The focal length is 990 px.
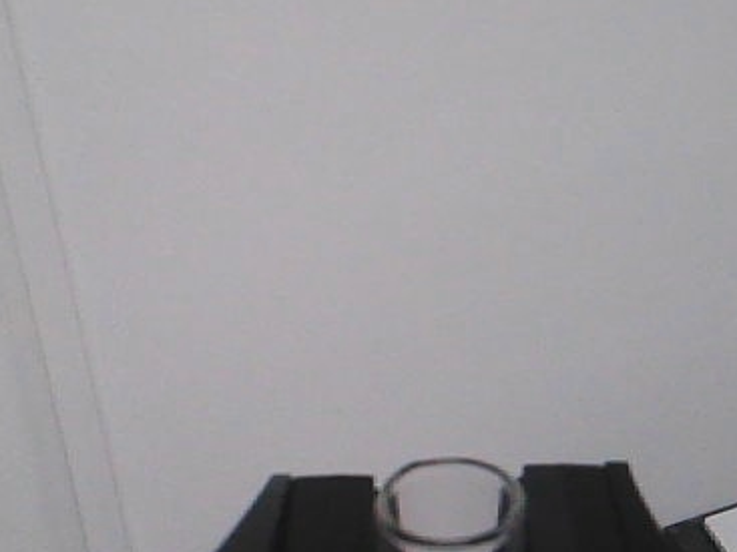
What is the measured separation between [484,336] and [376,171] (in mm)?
153

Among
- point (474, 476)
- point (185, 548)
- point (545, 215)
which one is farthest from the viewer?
point (545, 215)

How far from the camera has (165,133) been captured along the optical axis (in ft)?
2.151

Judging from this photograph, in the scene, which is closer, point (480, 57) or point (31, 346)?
point (31, 346)

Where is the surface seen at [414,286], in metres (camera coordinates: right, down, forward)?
(0.034, 0.008, 0.725)

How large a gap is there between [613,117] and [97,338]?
1.350 ft

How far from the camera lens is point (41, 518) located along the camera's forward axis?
0.666 metres

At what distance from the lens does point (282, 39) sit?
0.670m

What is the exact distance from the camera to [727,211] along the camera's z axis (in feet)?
2.630

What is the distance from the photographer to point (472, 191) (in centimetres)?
72.9

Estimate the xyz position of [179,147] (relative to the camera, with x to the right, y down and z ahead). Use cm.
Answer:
(-12.2, -8.4, 66.0)

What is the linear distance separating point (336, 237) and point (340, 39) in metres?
0.136

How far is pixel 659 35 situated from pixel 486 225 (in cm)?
20.4

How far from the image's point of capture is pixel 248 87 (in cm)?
66.8

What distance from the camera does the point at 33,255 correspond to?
0.640 m

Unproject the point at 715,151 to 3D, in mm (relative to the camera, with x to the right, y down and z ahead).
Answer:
(282, -101, 790)

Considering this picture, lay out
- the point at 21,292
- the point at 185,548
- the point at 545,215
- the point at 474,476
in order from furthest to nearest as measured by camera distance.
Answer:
the point at 545,215
the point at 185,548
the point at 21,292
the point at 474,476

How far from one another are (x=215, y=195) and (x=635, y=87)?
33.4cm

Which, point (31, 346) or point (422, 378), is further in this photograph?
point (422, 378)

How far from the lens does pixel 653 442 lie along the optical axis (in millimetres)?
813

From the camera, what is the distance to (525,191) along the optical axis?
74.2 centimetres

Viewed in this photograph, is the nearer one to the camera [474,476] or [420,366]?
[474,476]

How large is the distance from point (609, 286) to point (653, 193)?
82mm
